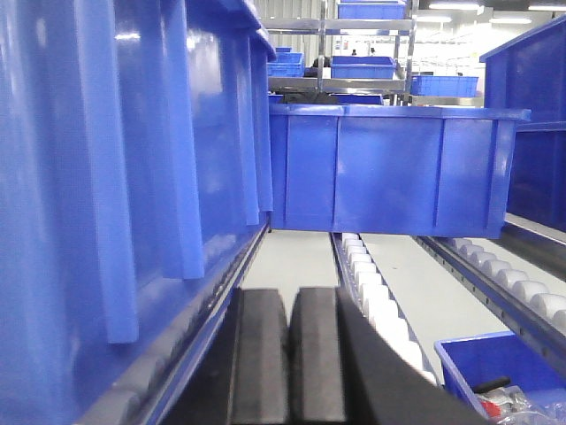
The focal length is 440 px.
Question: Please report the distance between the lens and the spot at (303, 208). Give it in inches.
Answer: 24.1 in.

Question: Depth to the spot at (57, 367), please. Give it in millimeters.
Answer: 168 mm.

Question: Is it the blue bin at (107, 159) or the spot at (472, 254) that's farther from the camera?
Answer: The spot at (472, 254).

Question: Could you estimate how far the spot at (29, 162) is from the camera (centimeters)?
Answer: 15.1 cm.

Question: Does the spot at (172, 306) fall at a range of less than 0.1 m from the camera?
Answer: No.

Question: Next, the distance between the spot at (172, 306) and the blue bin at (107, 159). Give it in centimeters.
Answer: 12.1 cm.

